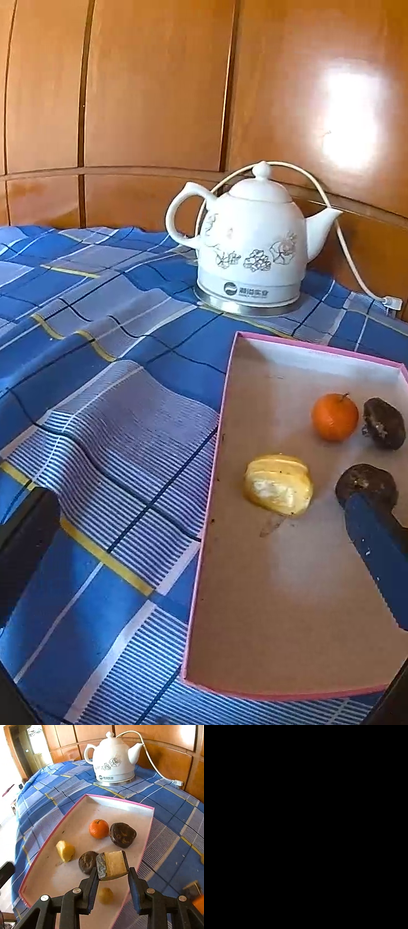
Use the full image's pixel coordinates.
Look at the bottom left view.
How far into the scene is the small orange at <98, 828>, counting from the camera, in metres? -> Roughly 0.202 m from the viewpoint.
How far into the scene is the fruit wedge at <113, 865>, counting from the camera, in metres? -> Roughly 0.101 m from the viewpoint.
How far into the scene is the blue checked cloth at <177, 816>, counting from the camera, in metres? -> Roughly 0.248 m from the viewpoint.
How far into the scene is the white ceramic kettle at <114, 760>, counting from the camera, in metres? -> Roughly 0.265 m from the viewpoint.
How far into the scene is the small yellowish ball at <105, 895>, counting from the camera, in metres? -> Roughly 0.146 m from the viewpoint.
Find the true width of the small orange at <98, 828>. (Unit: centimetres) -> Around 4.0 cm, I'd say.
